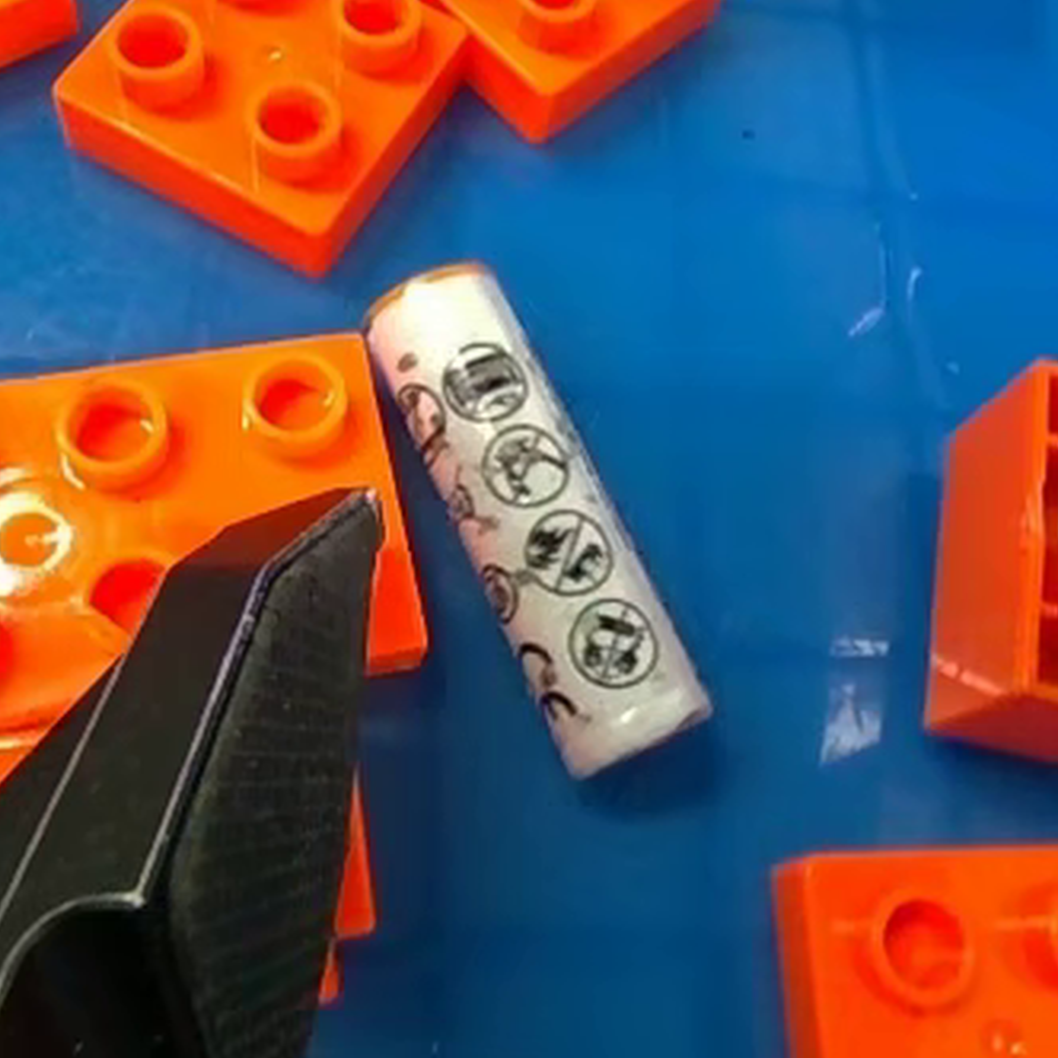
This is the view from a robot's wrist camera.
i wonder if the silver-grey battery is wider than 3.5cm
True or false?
False

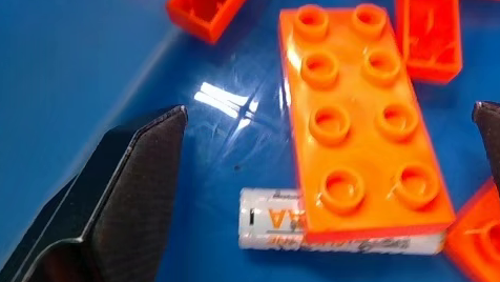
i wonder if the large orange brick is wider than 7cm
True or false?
False

